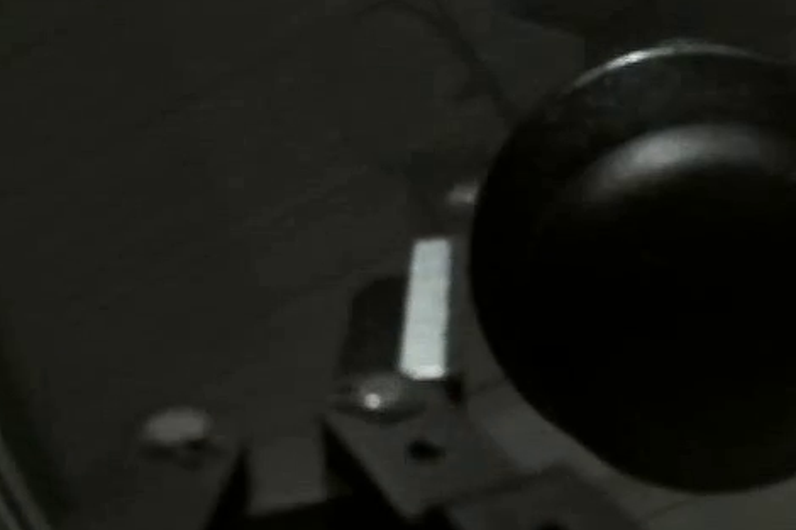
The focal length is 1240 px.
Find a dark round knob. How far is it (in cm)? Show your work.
Pixel: (695, 217)
Endpoints: (639, 476), (745, 53)
Span in pixels = sqrt((745 - 639)^2 + (476 - 53)^2) = 436 px
Real span: about 5.4 cm
Distance from the camera = focal length * real span / span in pixels = 1240 * 5.4 / 436 = 15.4 cm
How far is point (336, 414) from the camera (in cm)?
12.0
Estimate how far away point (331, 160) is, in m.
0.217
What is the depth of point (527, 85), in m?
0.211
